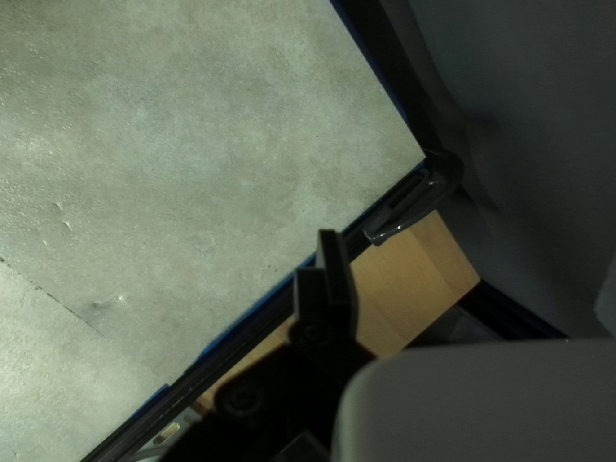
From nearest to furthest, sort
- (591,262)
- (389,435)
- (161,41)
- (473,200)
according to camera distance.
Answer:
(389,435) < (161,41) < (591,262) < (473,200)

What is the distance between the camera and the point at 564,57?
1.105ft

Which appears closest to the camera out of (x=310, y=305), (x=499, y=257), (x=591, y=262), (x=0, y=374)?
(x=310, y=305)

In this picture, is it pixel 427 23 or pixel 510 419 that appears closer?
pixel 510 419

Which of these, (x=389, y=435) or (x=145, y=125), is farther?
(x=145, y=125)

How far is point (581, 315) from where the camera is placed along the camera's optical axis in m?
0.56

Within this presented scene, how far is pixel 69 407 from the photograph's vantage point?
0.39 meters

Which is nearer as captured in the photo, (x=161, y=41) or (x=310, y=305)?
(x=310, y=305)

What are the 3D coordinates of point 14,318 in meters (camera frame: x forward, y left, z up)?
(0.351, 0.226, -0.067)

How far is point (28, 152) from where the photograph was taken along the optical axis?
31.7 cm

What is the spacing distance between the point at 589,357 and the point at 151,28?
0.32 m

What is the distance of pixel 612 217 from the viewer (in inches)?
16.03

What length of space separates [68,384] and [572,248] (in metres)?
0.48

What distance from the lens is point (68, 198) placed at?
336mm

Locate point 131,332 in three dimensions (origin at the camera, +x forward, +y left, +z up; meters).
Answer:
(0.390, 0.148, -0.085)

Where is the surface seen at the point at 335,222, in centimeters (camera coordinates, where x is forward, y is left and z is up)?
(42.3, -2.4, 0.7)

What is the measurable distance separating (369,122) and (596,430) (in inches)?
13.89

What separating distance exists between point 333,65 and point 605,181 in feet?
0.74

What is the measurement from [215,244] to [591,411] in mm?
340

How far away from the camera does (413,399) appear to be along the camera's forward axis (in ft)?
0.24

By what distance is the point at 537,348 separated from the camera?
8.3 centimetres

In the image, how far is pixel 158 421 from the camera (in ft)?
1.36

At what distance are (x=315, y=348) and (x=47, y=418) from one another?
38.7 cm
